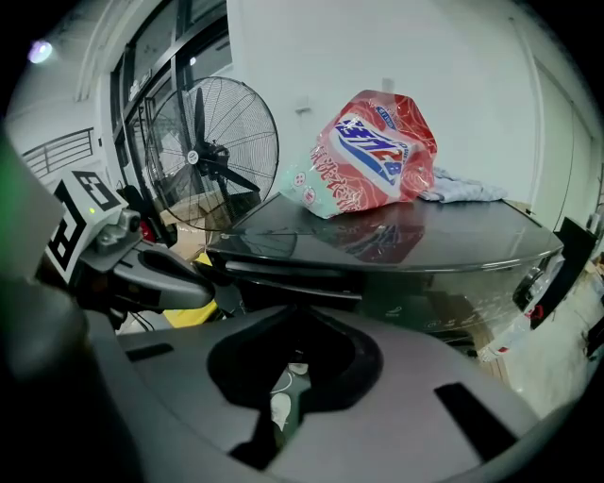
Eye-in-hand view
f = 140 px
the point at column 392, row 119 camera distance - 16 cm
the point at column 344, row 196 camera distance - 18 cm
the point at column 394, row 267 camera distance - 10 cm
the point at column 405, row 293 camera distance - 10 cm
the point at column 295, row 169 camera distance - 22 cm
